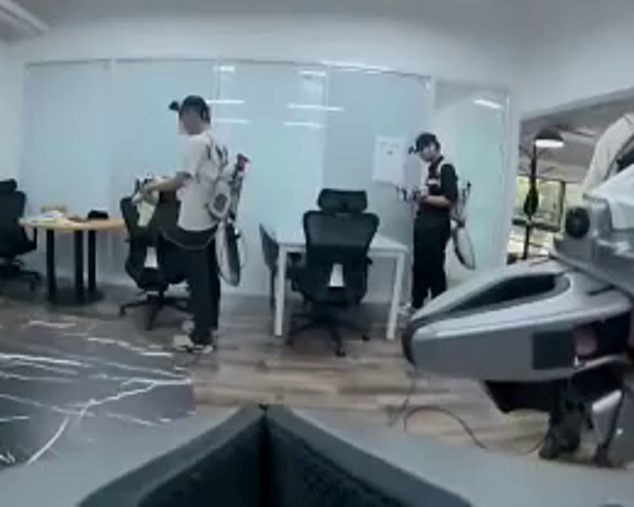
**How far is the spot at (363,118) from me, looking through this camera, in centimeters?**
Somewhere near 351.0 cm.

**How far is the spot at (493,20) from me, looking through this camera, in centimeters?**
Somewhere near 346.0 cm.

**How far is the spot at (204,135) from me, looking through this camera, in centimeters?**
Somewhere near 215.0 cm.

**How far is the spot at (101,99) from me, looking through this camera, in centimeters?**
Somewhere near 304.0 cm.

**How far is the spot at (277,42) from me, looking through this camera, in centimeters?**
Somewhere near 322.6 cm.

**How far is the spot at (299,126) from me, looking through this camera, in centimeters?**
Somewhere near 343.0 cm.

